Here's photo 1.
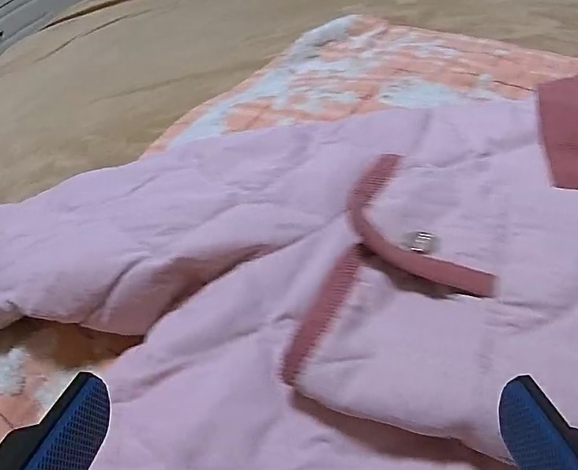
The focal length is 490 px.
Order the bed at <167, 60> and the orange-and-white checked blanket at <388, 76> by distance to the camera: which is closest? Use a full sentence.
For the bed at <167, 60> versus the orange-and-white checked blanket at <388, 76>, closer to the camera is the orange-and-white checked blanket.
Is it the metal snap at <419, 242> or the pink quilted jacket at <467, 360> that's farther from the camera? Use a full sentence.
As for the metal snap at <419, 242> and the pink quilted jacket at <467, 360>, the farther away is the metal snap.
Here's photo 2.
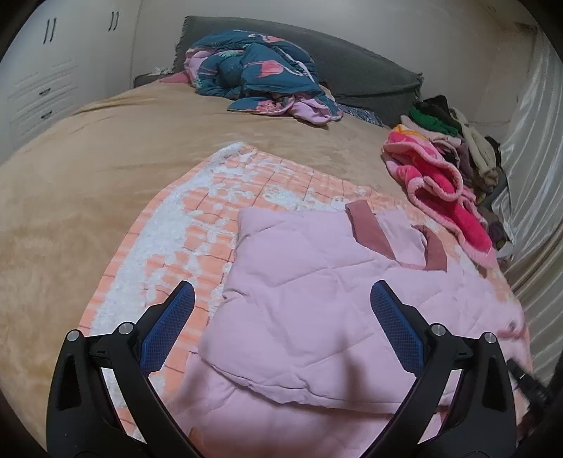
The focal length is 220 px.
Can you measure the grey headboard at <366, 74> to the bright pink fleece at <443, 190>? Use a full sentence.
Taking depth into account, the grey headboard at <366, 74> and the bright pink fleece at <443, 190> are 141.3cm apart.
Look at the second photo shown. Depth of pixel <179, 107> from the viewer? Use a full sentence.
The depth of pixel <179, 107> is 71.4cm.
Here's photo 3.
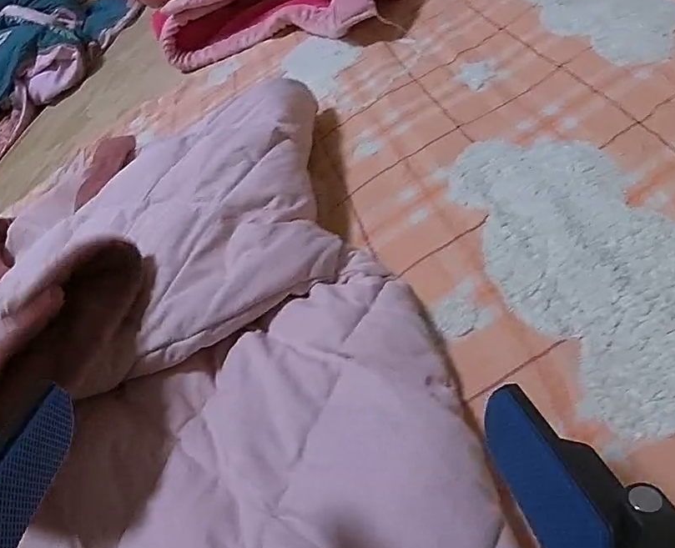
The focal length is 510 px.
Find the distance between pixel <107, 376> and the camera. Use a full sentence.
The estimated depth of pixel <107, 376> from the camera is 22.1cm.
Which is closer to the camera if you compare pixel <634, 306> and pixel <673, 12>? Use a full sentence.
Of pixel <634, 306> and pixel <673, 12>, the lower depth value goes to pixel <634, 306>.
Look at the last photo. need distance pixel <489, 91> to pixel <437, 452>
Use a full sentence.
The straight-line distance between pixel <489, 91> and pixel <437, 452> is 23.1cm.
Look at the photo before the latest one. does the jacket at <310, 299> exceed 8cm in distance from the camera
yes
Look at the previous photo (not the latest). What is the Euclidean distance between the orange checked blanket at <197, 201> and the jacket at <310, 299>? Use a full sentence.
Between the orange checked blanket at <197, 201> and the jacket at <310, 299>, the distance is 24.2cm.
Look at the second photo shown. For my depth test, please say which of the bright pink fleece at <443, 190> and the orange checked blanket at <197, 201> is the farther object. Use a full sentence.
Looking at the bright pink fleece at <443, 190> and the orange checked blanket at <197, 201>, the one further back is the bright pink fleece.
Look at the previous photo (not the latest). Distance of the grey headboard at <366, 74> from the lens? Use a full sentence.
The grey headboard at <366, 74> has a depth from the camera of 135.5cm.
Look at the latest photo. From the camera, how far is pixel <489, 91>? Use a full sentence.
The camera is separated from pixel <489, 91> by 29.6cm.
